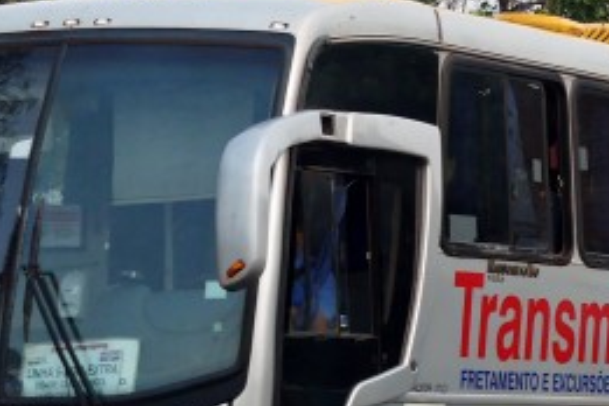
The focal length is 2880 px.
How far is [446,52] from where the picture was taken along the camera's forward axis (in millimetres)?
14653

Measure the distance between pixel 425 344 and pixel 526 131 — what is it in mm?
1646

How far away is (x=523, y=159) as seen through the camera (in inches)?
600

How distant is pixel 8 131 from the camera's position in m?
13.7

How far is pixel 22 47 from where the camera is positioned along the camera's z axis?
1400 cm

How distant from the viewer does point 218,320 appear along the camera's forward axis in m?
13.0

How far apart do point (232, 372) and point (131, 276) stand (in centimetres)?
65

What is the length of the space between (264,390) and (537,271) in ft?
8.83

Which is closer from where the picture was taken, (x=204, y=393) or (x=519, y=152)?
(x=204, y=393)

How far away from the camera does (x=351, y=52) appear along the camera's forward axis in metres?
13.9

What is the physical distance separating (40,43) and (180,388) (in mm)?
2030

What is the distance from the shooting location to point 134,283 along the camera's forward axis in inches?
515

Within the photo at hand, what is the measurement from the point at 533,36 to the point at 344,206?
238 cm

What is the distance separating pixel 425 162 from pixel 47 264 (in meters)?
2.06

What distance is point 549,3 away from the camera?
3537 cm

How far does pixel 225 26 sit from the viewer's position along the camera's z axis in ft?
44.8

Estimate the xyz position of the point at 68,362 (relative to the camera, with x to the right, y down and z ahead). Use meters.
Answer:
(-1.07, 0.73, 13.08)

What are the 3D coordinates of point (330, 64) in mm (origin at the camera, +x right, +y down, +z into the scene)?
(123, -664, 13764)

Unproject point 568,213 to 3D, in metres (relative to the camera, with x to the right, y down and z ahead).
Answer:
(1.43, 0.06, 15.57)
